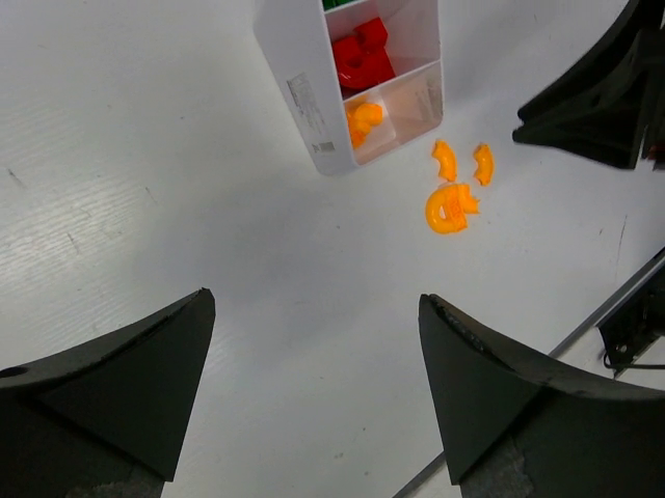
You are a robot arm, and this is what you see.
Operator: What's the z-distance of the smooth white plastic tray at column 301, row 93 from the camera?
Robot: 0.319 metres
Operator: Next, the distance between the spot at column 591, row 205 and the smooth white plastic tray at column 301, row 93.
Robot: 0.417 metres
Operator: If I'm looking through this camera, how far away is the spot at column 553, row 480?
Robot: 0.065 metres
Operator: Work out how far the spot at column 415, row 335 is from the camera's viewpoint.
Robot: 0.423 metres
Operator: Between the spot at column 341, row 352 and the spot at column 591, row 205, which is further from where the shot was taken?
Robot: the spot at column 591, row 205
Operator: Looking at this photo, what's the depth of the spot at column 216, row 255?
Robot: 0.338 metres
